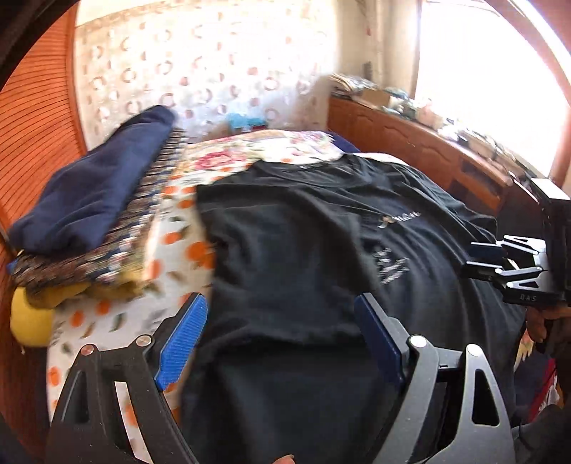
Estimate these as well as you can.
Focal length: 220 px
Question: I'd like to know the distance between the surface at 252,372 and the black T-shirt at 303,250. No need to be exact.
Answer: ~13 cm

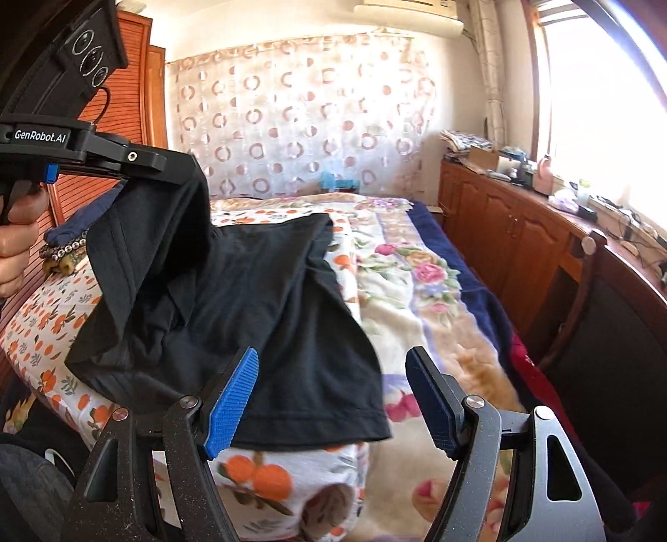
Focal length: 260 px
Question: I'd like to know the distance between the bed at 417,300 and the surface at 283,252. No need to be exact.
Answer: ~50 cm

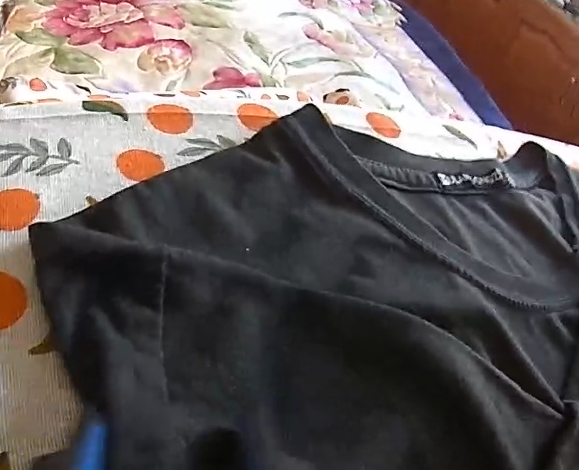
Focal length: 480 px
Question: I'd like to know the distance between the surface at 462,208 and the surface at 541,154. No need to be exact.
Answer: ~12 cm

